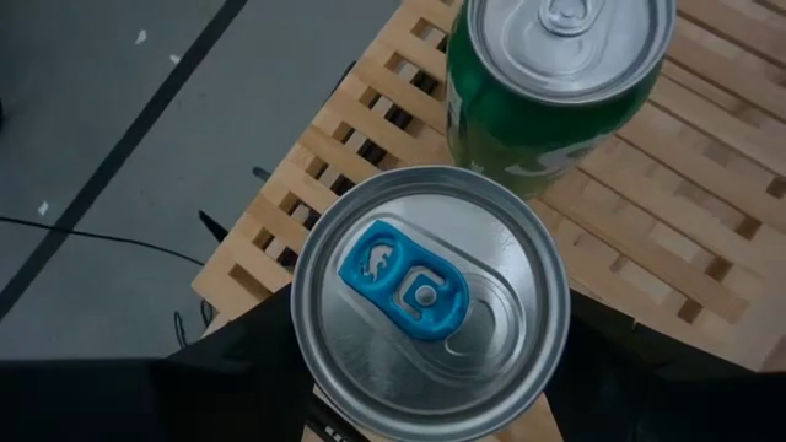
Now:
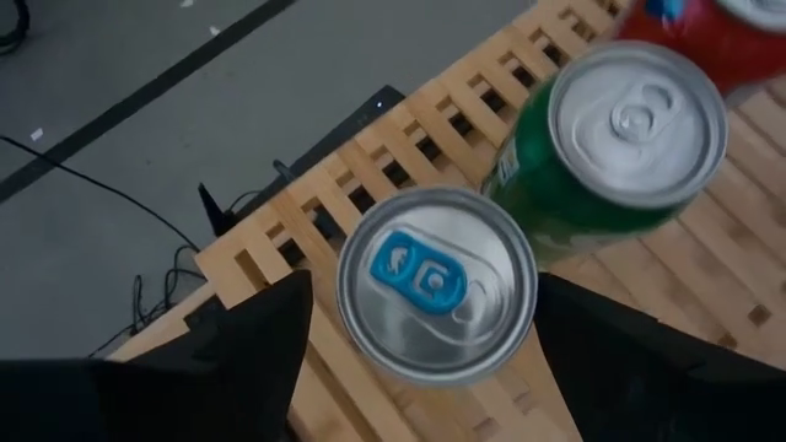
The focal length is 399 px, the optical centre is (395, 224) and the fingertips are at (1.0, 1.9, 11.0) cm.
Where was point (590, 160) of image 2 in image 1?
[530, 70]
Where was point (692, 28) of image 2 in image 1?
out of view
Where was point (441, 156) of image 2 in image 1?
[414, 121]
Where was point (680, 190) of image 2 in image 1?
[642, 66]
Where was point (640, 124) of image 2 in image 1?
[573, 13]
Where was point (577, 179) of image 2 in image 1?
[525, 96]
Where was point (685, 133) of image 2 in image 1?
[626, 2]
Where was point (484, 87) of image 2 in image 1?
[435, 35]
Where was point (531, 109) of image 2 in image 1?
[455, 37]
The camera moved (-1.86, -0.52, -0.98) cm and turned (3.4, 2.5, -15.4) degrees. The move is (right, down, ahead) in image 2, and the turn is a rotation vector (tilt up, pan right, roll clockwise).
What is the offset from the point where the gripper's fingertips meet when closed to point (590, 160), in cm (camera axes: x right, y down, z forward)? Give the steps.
Match in image 1: (530, 70)
Lens distortion: small
With the camera's turn undone = (530, 70) rotated by (-3.4, -2.5, 15.4) degrees = (540, 136)
Disparity in x = 540 - 590 = -50 px
Pixels from centre = 540 - 395 = 145 px
Depth = (focal length * move right - pixels from centre * move ahead) / disparity = (399 * (-1.86) - 145 * (-0.98)) / (-50) = (-742.14 - (-142.1)) / (-50) = -600.04 / (-50) = 12.0 cm
Right of the camera = (x - centre x) * depth / focal length = (590 - 395) * 12.0 / 399 = 5.9 cm
Down from the camera = (y - centre y) * depth / focal length = (160 - 224) * 12.0 / 399 = -1.9 cm
From the fingertips = (right, down, depth) - fingertips = (5.9, -1.9, 12.0) - (1.0, 1.9, 11.0) = (4.9, -3.8, 1.0) cm
If I closed now, would that point be between the fingertips? no
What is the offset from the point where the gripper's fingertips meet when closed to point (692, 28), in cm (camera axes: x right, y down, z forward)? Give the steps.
Match in image 1: out of view, so can't triangulate
Depth by eye: about 13.7 cm
Right of the camera = (x - centre x) * depth / focal length = (692 - 395) * 13.7 / 399 = 10.2 cm
Down from the camera = (y - centre y) * depth / focal length = (28 - 224) * 13.7 / 399 = -6.7 cm
From the fingertips = (right, down, depth) - fingertips = (10.2, -6.7, 13.7) - (1.0, 1.9, 11.0) = (9.2, -8.6, 2.7) cm
If I closed now, would that point be between the fingertips? no
